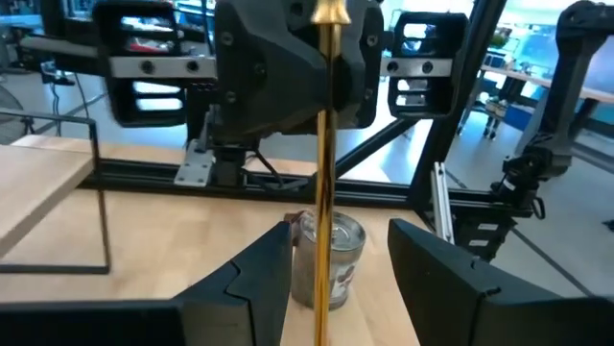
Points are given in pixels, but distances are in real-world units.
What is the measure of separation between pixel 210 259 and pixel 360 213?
27.6 centimetres

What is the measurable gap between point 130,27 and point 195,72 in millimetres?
36

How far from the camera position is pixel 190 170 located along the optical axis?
539mm

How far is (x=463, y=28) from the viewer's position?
16.4 cm

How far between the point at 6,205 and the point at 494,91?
4408 millimetres

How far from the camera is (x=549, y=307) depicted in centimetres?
4.3

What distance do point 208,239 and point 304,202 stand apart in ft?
0.616

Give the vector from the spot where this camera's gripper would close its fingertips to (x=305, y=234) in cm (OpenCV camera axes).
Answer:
(-1.5, 4.5, 22.9)

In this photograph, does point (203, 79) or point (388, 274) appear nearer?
point (203, 79)

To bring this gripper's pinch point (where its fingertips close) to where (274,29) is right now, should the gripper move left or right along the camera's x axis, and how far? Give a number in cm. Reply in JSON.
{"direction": "left", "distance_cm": 2.4}

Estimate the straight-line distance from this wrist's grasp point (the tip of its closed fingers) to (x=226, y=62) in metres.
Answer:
0.084

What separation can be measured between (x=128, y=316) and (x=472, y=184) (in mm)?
2903

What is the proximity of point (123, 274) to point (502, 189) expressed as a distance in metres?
0.718

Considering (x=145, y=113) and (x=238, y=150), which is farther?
(x=238, y=150)

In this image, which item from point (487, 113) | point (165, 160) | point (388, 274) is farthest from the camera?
point (487, 113)

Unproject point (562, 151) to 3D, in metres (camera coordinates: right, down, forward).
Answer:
(0.477, -0.047, 0.580)

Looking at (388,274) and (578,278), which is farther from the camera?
(578,278)

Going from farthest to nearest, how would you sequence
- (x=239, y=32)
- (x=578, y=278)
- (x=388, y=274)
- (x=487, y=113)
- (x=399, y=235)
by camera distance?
(x=487, y=113) > (x=578, y=278) > (x=388, y=274) > (x=239, y=32) > (x=399, y=235)

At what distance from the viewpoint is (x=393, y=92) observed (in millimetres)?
183

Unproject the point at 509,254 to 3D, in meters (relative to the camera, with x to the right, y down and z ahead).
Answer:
(1.345, 0.524, 2.068)

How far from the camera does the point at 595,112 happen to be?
9.216 ft

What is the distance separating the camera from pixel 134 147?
61.8 cm

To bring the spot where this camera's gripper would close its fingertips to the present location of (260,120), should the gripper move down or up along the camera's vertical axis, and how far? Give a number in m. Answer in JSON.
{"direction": "up", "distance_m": 0.042}

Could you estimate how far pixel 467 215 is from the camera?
0.631 m

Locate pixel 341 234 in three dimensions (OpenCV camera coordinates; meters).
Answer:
(0.035, 0.064, 0.344)

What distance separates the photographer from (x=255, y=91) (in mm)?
133

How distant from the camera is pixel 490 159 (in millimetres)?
3262
